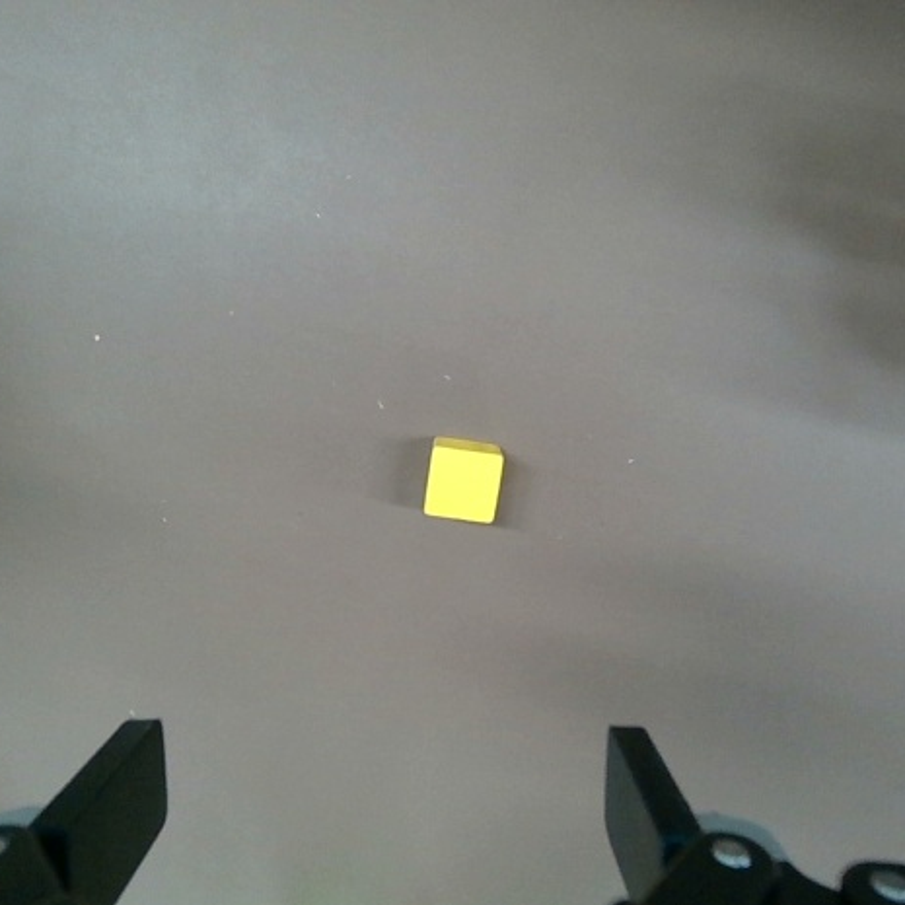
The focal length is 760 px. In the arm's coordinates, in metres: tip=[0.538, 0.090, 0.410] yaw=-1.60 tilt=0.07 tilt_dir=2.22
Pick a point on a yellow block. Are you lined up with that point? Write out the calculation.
Yellow block: at (466, 468)
Where the gripper would land: (449, 474)
Error right in the image ~ 0.012 m
Error up in the image ~ 0.005 m
Image right, in the arm's axes = (cos(yaw), sin(yaw)) = (cos(-1.60), sin(-1.60)) = (-0.029, -1.000)
Image up, in the arm's axes = (-sin(yaw), cos(yaw)) = (1.000, -0.029)
Move = error right * image right + error up * image up = 0.012 * (-0.029, -1.000) + 0.005 * (1.000, -0.029) = (0.005, -0.012) m
New position = tip + move = (0.538, 0.090) + (0.005, -0.012) = (0.543, 0.078) m
Distance to move = sqrt(0.005**2 + (-0.012)**2) = 0.013 m
Lined up (within 0.02 m)? 0.013 < 0.02, so yes
